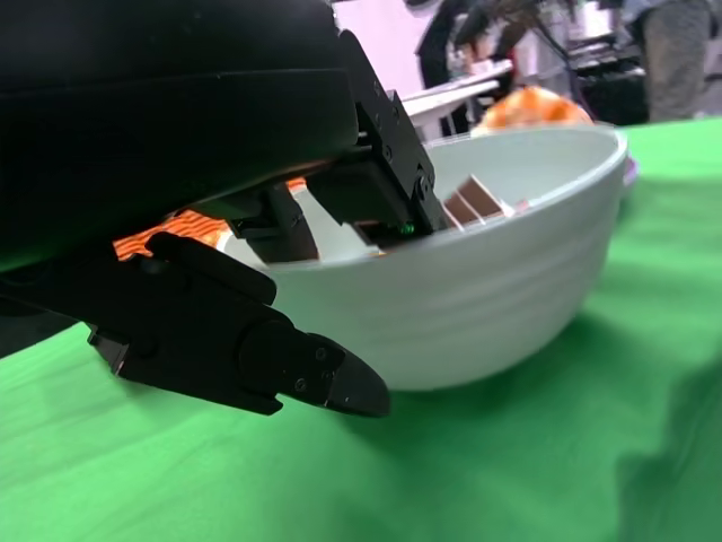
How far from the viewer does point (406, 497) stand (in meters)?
0.17

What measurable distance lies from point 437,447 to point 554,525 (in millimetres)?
57

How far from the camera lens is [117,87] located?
0.07m

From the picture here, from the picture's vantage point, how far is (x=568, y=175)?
0.812 ft

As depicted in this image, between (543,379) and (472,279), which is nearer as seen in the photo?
(472,279)

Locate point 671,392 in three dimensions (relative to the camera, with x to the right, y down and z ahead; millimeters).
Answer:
(128, 51, 185)

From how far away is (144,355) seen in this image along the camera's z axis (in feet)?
0.31

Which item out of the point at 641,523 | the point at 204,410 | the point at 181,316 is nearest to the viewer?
the point at 181,316

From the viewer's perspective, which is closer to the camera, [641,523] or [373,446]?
[641,523]

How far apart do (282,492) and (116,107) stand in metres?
0.18

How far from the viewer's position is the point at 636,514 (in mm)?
145

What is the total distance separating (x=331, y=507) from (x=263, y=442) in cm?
6.1

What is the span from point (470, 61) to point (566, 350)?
10.309 ft

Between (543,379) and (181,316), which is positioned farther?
(543,379)

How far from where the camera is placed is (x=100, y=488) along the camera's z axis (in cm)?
22.6

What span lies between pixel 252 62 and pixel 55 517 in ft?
0.81

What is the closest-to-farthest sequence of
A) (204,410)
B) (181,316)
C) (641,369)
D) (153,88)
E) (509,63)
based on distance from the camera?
(153,88), (181,316), (641,369), (204,410), (509,63)

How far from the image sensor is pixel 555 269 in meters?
0.16

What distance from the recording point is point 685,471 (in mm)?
154

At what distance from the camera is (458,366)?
0.18 meters

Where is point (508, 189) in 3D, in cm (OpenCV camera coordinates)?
(8.9, -5.3, 28.3)

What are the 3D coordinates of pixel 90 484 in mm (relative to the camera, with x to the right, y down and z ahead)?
(-147, 112, 231)

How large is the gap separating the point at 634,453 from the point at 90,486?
0.849ft
